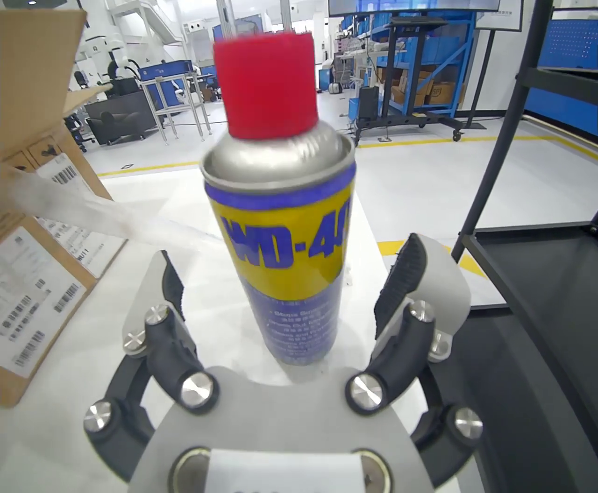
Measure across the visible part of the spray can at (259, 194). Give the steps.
Actual size ~ 5.5 cm
Edge pixels: (205, 188), (350, 204)
Size in pixels = sqrt((350 - 205)**2 + (204 - 188)**2) = 146 px
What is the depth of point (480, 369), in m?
0.599
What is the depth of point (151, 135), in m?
3.771
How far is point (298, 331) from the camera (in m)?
0.128
